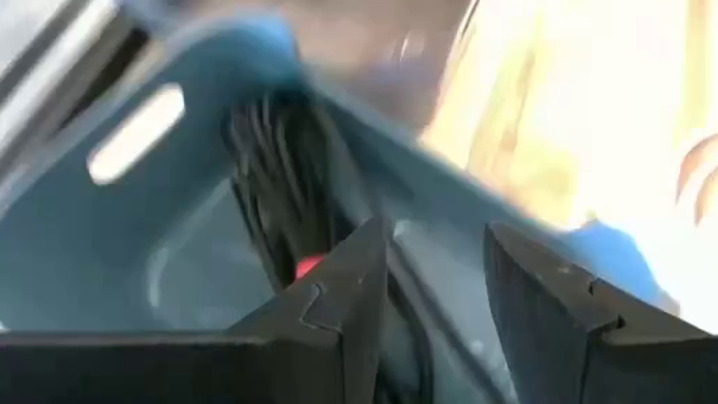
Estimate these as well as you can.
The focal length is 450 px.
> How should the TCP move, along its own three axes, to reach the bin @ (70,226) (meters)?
Move 0.14 m left, 0.03 m down and 0.06 m forward.
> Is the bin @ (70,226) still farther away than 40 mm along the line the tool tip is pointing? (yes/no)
Yes.
